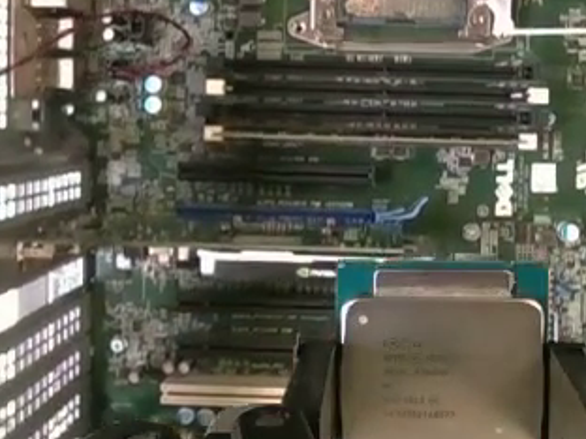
the cpu near 440,383 → the point at 370,357 length (cm): 1.6
the point at 76,368 distance from lens (cm): 35.8
the cpu near 440,383 depth (cm): 15.9
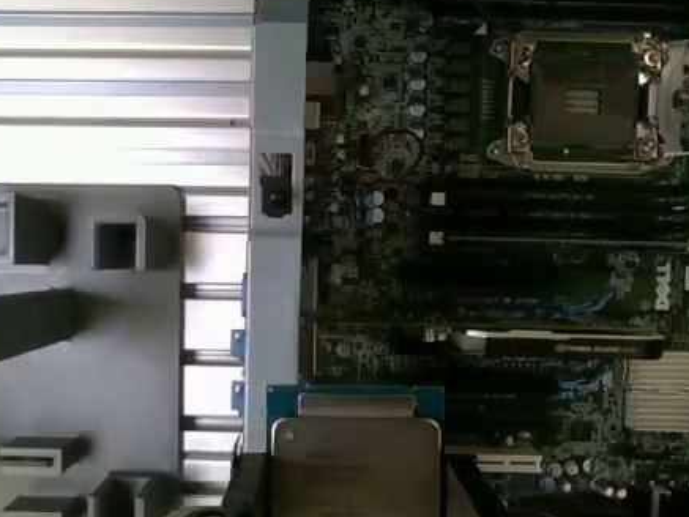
the cpu near 355,483 → the point at 265,235 length (cm): 7.9
the point at 322,175 distance from lens (cm): 33.9
the point at 328,380 depth (cm): 34.3
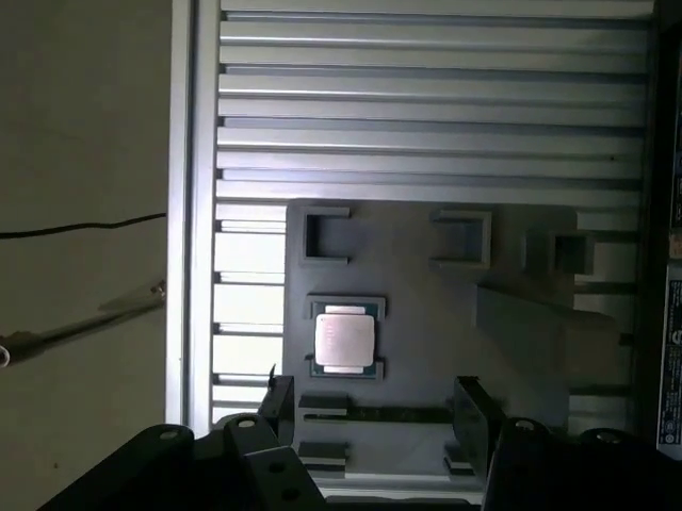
the point at 597,121 → the grey fixture near 426,320 length (cm): 19.7
the cpu near 343,341 distance from lens (cm): 30.1
the grey fixture near 426,320 depth (cm): 31.5
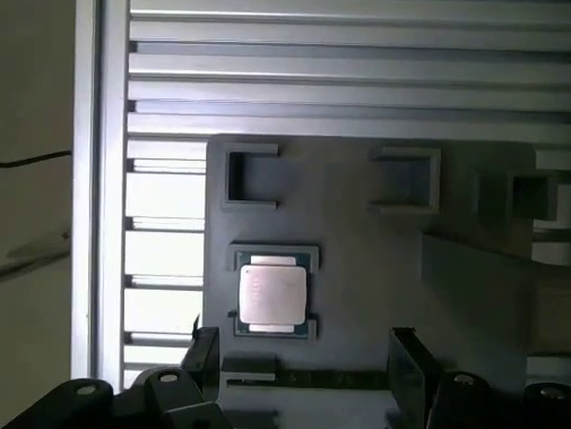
the point at 152,317 → the cpu near 271,295 length (cm): 8.8
the grey fixture near 360,256 distance from lens (cm): 29.8
the cpu near 271,295 depth (cm): 28.3
